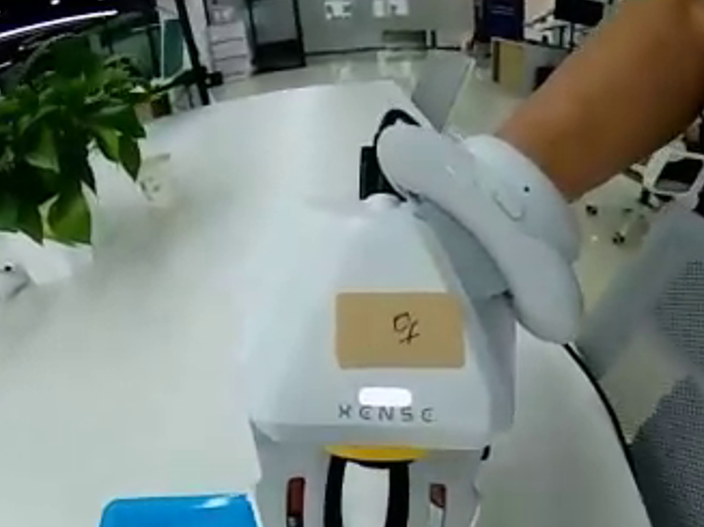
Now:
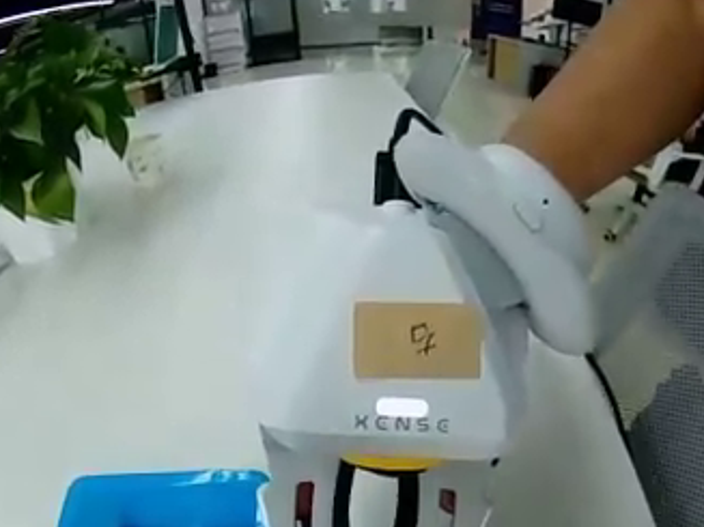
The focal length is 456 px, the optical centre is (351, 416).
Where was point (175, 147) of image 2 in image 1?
[187, 165]
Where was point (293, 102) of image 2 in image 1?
[301, 114]
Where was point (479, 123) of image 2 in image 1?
[478, 124]
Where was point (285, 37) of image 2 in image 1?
[289, 44]
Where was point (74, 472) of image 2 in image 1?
[106, 496]
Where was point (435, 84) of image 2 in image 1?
[443, 93]
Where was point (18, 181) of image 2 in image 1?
[34, 206]
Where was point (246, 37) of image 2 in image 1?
[250, 45]
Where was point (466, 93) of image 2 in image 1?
[471, 98]
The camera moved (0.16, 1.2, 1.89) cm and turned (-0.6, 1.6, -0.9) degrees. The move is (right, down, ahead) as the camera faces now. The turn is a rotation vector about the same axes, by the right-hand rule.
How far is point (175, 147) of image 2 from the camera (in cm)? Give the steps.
In image 1: (187, 165)
Lens distortion: too large to triangulate
Estimated depth ~ 77.6 cm
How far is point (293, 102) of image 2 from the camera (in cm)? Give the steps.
In image 1: (301, 114)
Lens distortion: too large to triangulate
Estimated depth ~ 96.1 cm
